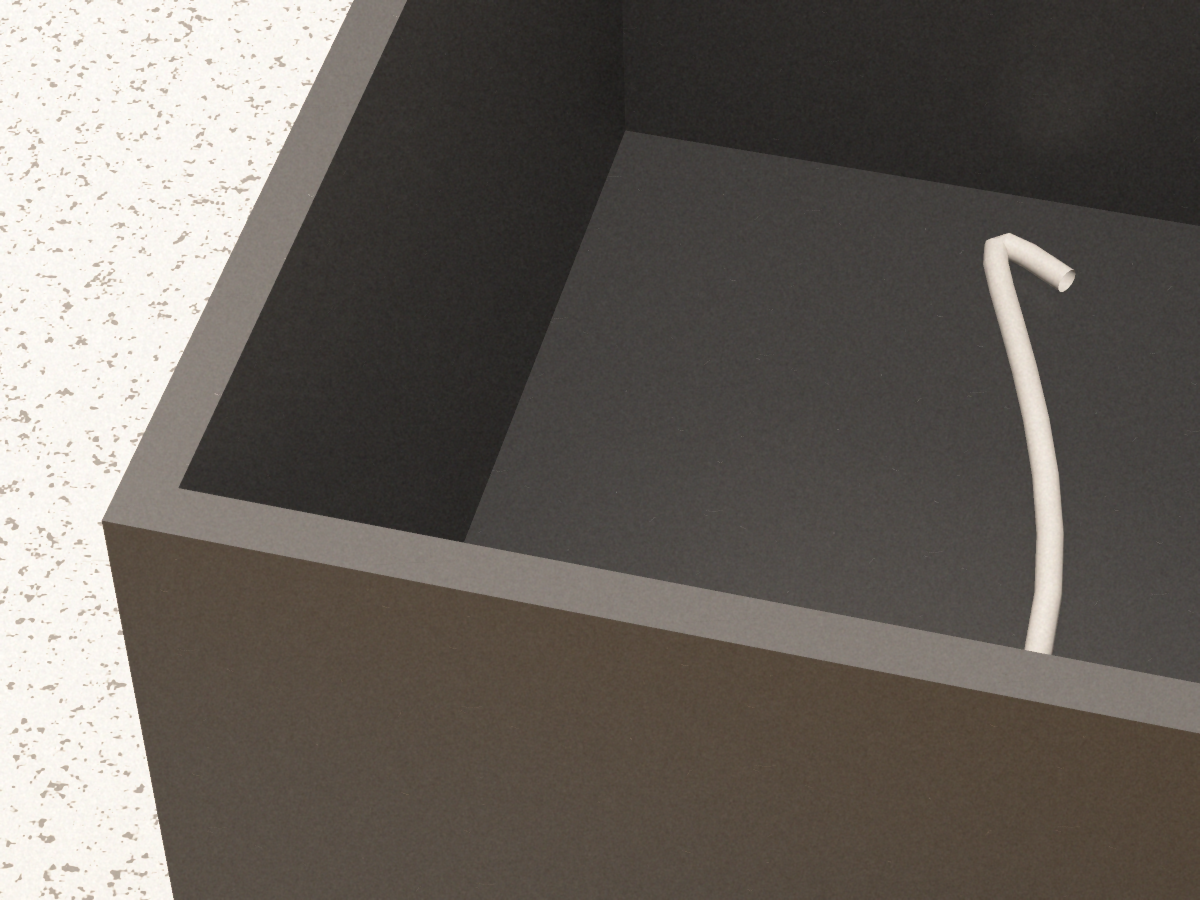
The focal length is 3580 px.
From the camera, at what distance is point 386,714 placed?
2.020 ft

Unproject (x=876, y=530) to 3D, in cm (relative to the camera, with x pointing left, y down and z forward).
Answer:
(-6.3, 1.8, 81.4)

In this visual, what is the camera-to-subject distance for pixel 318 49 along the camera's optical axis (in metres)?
0.935

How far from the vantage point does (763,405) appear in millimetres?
841

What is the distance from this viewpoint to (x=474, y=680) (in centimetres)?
60.2

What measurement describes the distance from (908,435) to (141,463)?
272 mm

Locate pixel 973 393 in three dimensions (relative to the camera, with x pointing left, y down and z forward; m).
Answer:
(-0.088, -0.013, 0.842)

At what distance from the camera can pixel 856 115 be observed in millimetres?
882

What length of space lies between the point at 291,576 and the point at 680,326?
0.278 meters

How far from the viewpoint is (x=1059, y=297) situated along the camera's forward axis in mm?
863

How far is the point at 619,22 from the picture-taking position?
876mm

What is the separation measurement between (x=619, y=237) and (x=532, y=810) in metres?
0.281

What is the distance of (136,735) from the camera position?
30.80 inches

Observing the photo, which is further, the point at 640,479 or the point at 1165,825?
the point at 640,479

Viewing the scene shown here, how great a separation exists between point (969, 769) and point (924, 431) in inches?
10.11

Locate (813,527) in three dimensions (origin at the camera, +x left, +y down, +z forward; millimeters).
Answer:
(-49, 18, 815)

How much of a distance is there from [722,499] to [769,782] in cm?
22.5

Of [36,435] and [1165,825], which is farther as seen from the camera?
[36,435]

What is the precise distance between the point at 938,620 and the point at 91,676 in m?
0.188

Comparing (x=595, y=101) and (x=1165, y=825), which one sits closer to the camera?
(x=1165, y=825)

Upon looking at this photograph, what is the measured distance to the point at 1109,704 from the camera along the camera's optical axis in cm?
56.6
